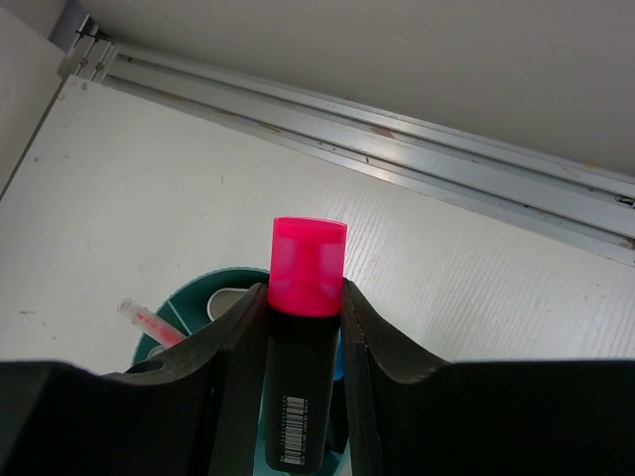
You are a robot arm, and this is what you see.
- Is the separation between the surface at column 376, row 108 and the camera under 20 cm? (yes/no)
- no
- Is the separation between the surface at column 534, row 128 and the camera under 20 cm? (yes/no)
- no
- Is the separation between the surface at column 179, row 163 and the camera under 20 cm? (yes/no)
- no
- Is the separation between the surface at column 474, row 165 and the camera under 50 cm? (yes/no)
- yes
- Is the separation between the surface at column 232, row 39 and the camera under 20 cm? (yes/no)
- no
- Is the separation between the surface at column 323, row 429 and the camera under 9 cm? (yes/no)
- no
